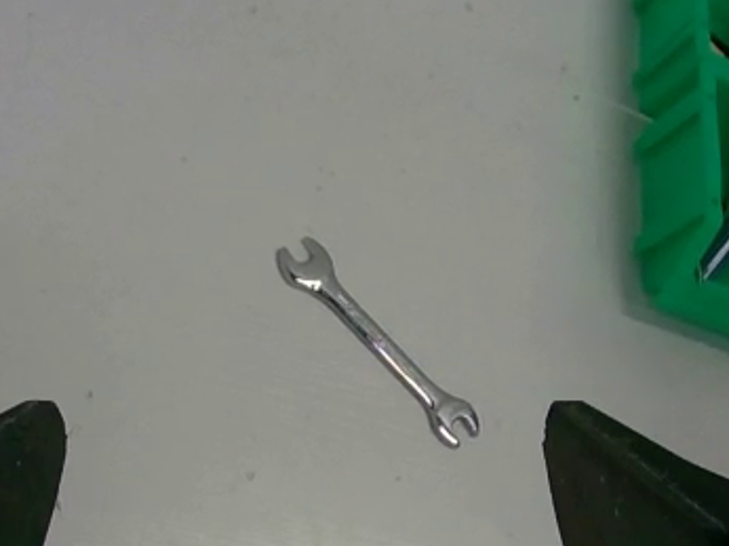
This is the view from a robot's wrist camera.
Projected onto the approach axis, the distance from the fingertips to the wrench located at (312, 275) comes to 25 cm.
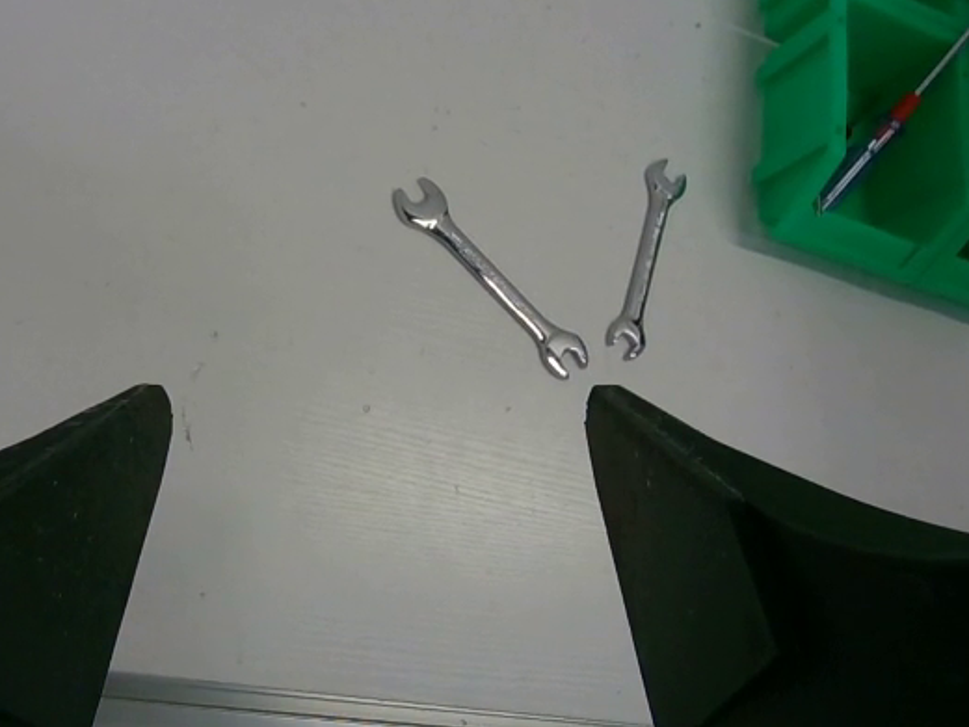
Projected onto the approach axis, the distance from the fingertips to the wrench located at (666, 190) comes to 30 cm.
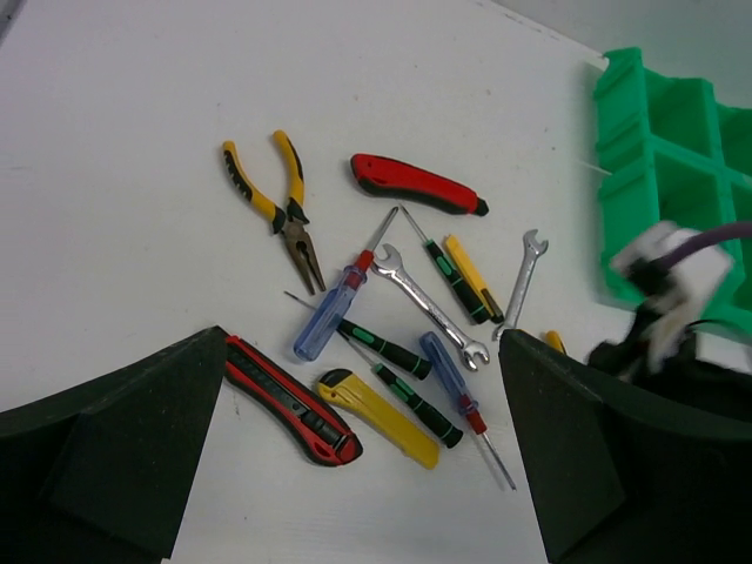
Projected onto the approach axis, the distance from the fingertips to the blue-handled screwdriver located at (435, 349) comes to 14 cm.
